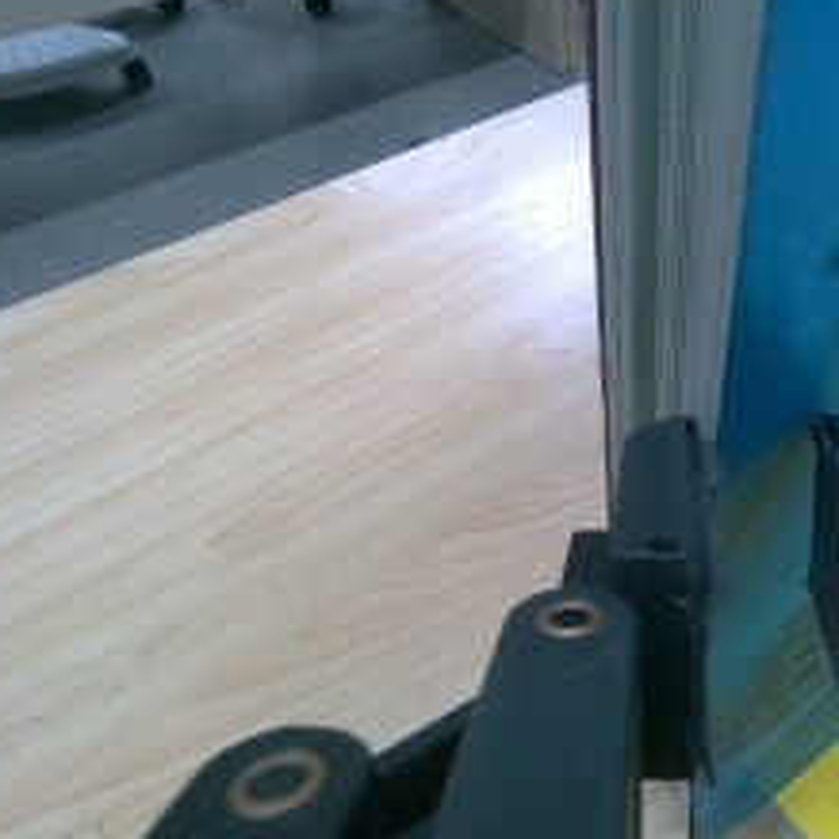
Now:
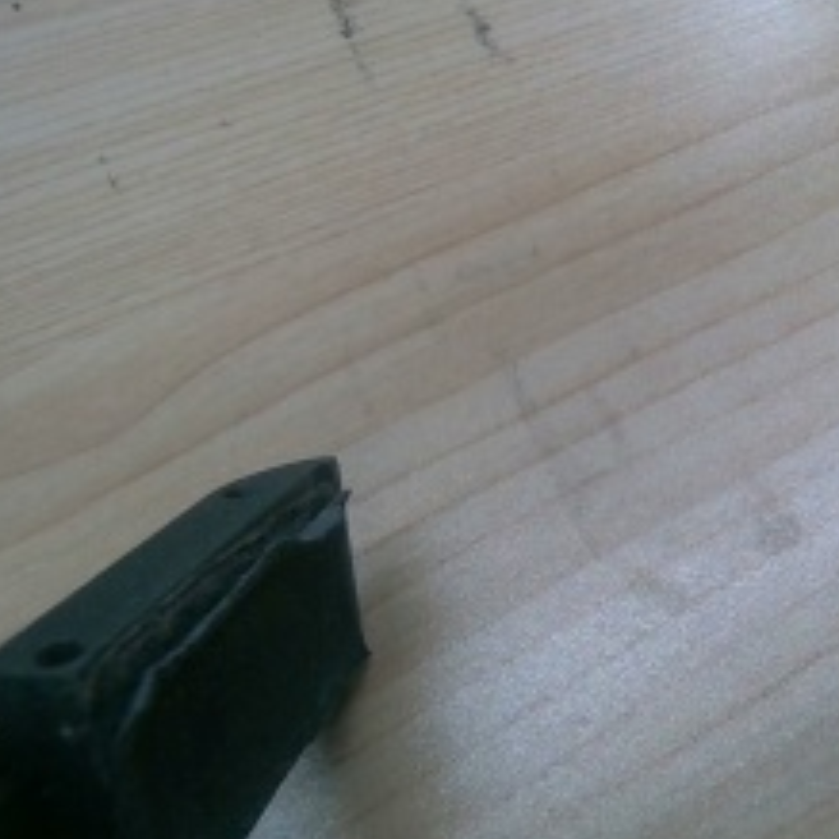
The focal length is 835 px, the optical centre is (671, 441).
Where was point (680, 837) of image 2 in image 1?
out of view
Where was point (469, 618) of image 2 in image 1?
out of view
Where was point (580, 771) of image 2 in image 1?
out of view
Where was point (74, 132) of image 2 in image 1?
out of view
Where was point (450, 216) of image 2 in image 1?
out of view
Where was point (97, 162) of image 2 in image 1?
out of view
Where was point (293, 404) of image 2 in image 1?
out of view
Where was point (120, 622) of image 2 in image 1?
on the gripper
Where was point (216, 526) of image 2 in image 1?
on the gripper
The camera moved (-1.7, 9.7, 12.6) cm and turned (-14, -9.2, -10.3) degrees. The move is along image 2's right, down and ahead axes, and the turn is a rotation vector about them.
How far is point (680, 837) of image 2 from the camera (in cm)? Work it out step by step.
In image 1: out of view, so can't triangulate
Depth ≈ 8.9 cm
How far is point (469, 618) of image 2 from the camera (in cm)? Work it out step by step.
In image 1: out of view, so can't triangulate
Depth ≈ 10.0 cm
